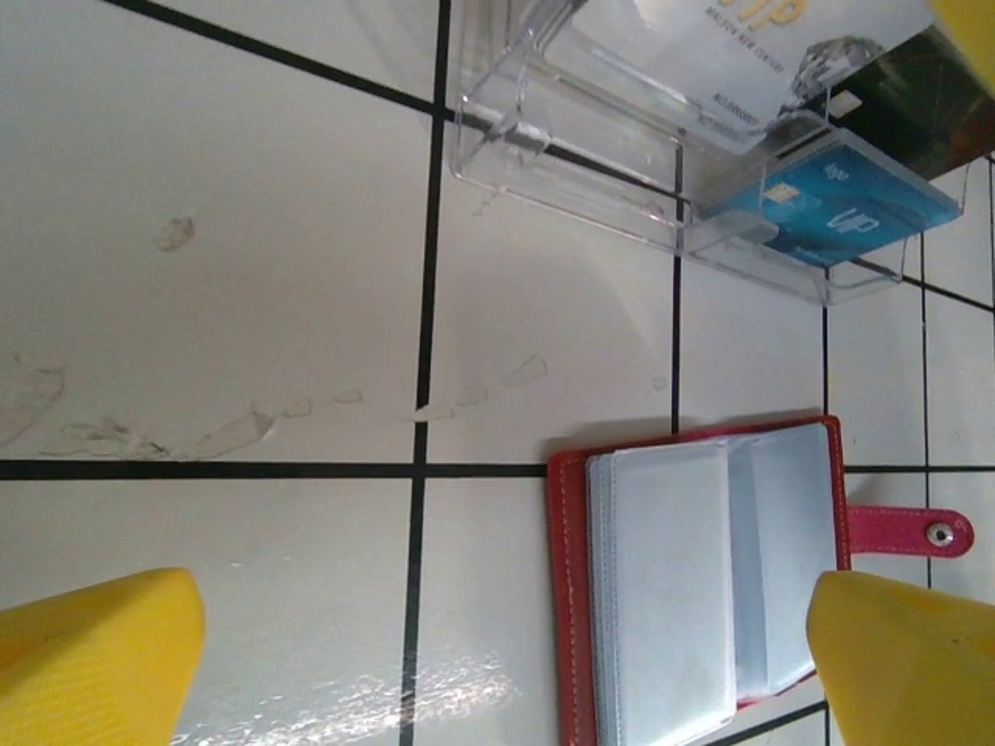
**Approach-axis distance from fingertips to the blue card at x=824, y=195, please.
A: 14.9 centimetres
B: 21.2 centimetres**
A

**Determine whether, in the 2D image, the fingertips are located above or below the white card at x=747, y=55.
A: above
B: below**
B

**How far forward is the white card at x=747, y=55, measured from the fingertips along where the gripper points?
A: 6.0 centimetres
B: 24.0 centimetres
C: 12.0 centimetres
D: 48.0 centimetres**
C

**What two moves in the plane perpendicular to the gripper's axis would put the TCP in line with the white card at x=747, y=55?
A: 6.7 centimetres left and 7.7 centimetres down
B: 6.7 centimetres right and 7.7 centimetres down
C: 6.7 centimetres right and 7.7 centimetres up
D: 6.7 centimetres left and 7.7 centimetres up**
C

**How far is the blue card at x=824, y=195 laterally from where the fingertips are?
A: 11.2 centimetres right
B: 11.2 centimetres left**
A

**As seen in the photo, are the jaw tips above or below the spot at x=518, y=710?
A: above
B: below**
A

